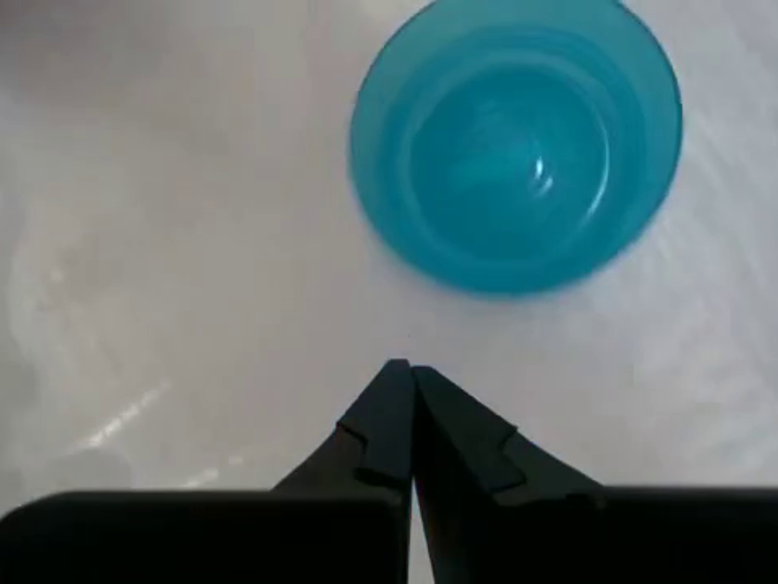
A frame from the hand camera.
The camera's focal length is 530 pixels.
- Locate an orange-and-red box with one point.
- no orange-and-red box in this image
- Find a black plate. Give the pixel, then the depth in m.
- black plate not visible
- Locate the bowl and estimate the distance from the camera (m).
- [516, 143], 0.237 m
